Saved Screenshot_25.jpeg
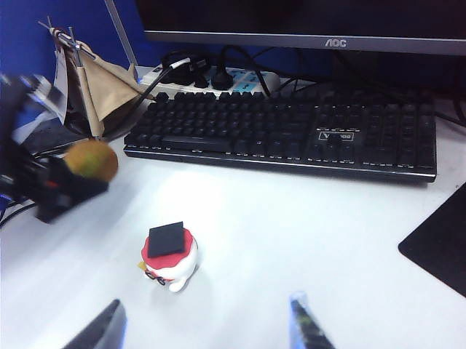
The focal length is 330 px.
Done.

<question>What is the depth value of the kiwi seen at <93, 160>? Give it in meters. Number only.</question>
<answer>0.36</answer>
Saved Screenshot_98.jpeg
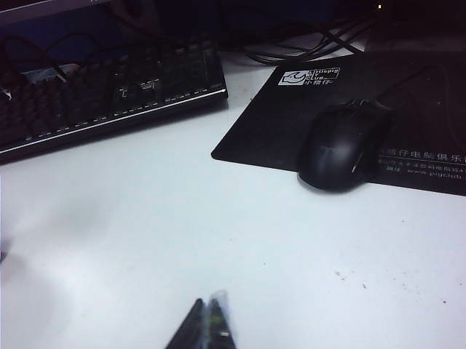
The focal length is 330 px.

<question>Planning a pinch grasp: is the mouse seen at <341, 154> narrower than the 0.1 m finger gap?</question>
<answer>yes</answer>
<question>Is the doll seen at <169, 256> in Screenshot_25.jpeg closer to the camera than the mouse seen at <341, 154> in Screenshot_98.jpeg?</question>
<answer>no</answer>
